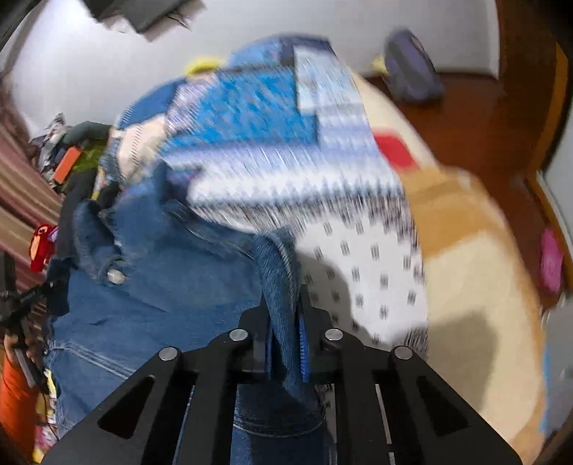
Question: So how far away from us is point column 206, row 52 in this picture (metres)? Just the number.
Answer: 0.950

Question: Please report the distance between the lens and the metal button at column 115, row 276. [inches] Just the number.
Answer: 8.3

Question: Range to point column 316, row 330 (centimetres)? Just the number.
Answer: 8.2

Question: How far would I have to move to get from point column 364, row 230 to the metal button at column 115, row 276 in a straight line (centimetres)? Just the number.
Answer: 27.6

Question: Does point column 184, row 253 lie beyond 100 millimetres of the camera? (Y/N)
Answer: Y

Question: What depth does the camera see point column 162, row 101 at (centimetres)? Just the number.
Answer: 51.8

